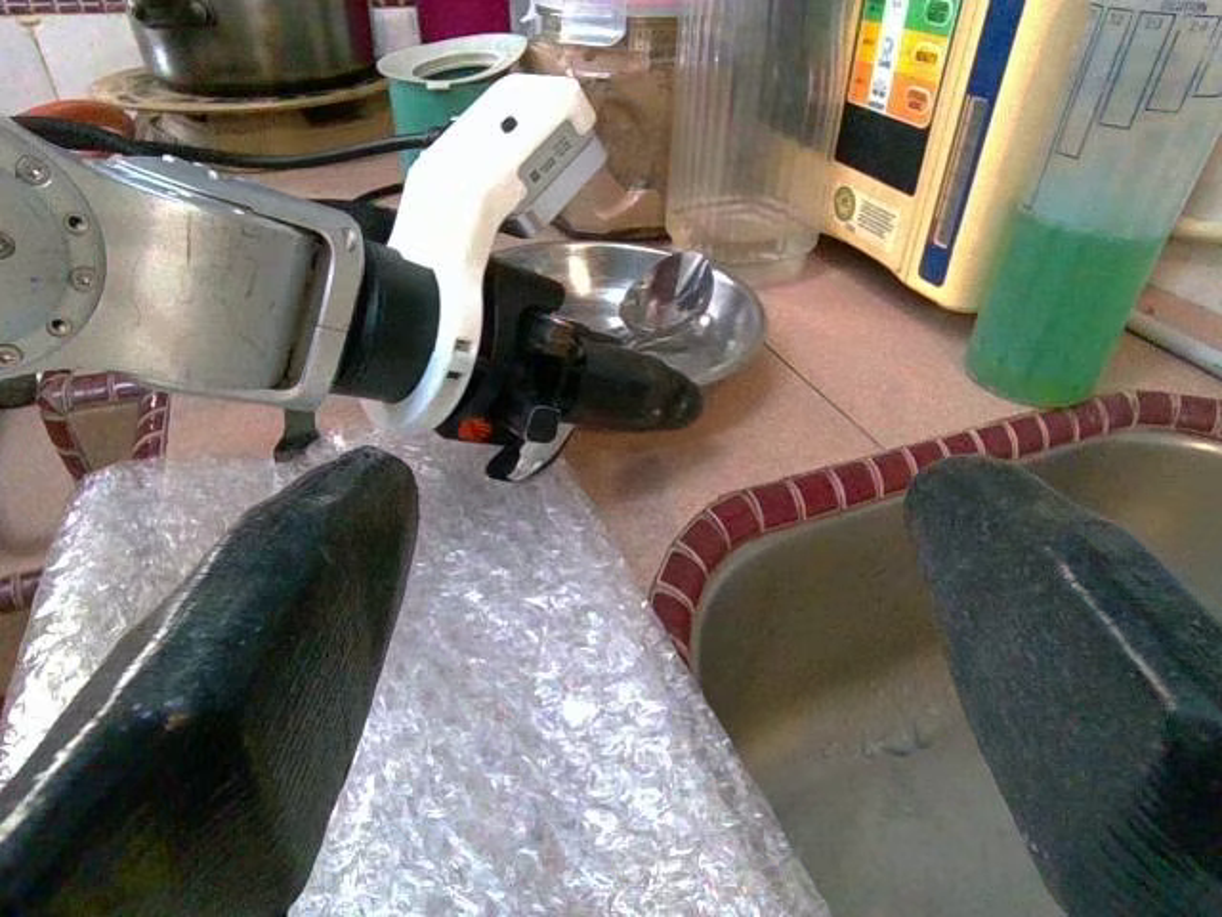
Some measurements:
<question>What is the depth value of the spoon at column 673, row 295 in cm?</question>
<answer>In this image, the depth of the spoon at column 673, row 295 is roughly 38.9 cm.</answer>
<question>What would you say the width of the spoon at column 673, row 295 is in cm?</question>
<answer>The estimated width of the spoon at column 673, row 295 is 5.2 cm.</answer>
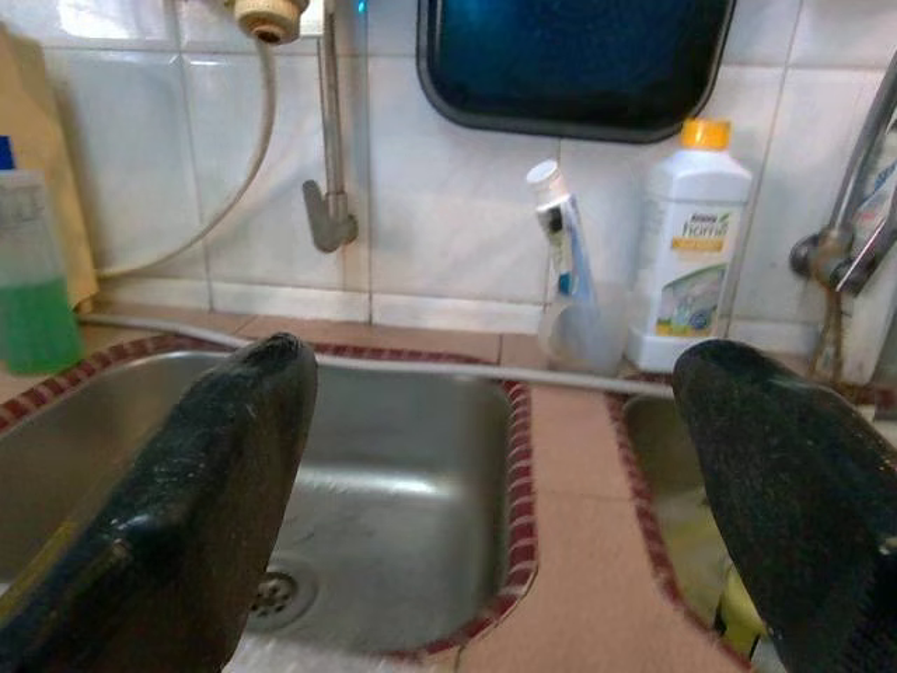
<question>What is the depth value of the white bottle at column 698, row 188 in cm?</question>
<answer>In this image, the depth of the white bottle at column 698, row 188 is roughly 47.2 cm.</answer>
<question>What would you say the width of the white bottle at column 698, row 188 is in cm?</question>
<answer>The estimated width of the white bottle at column 698, row 188 is 7.8 cm.</answer>
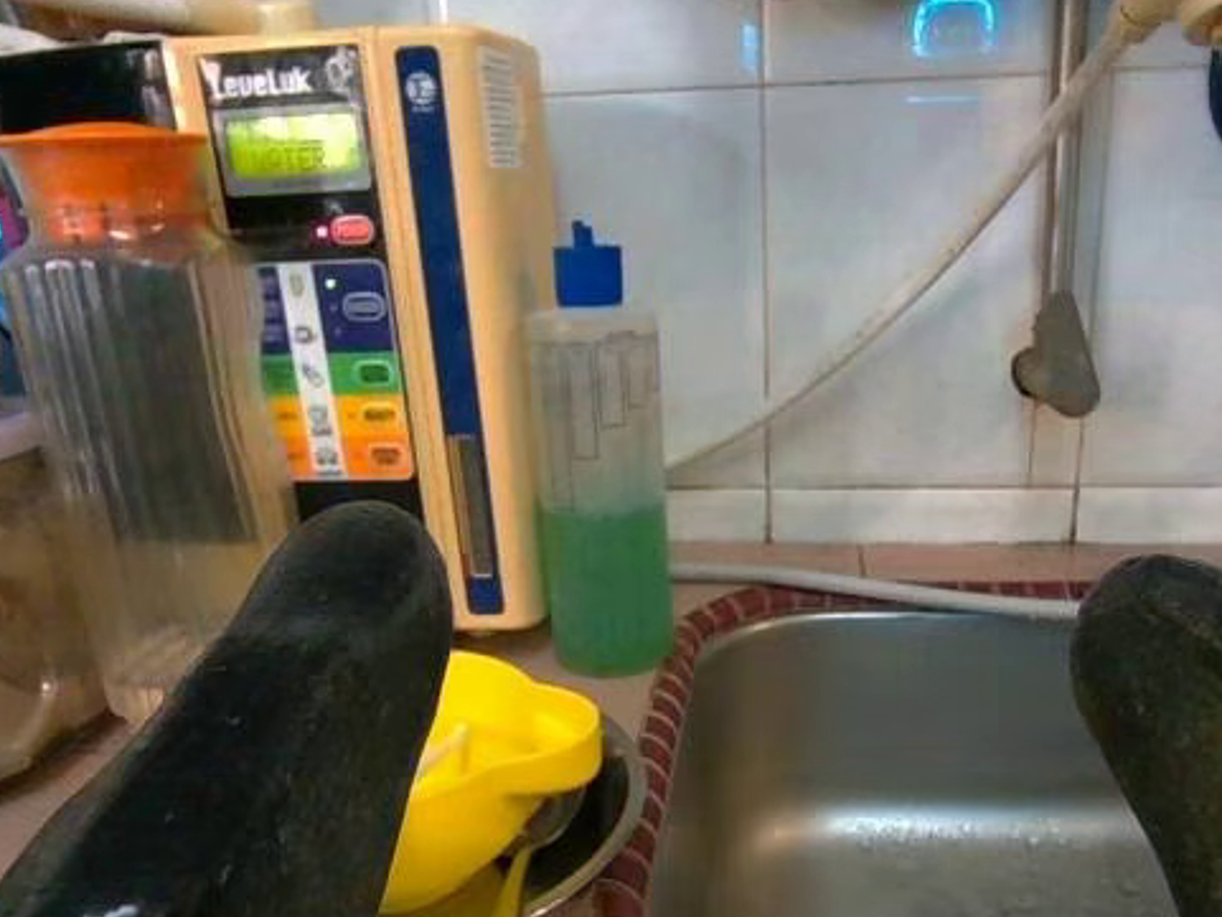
<question>What is the depth value of the green soap bottle at column 595, row 349 in cm?</question>
<answer>In this image, the depth of the green soap bottle at column 595, row 349 is roughly 44.2 cm.</answer>
<question>What would you say the width of the green soap bottle at column 595, row 349 is in cm?</question>
<answer>The estimated width of the green soap bottle at column 595, row 349 is 5.7 cm.</answer>
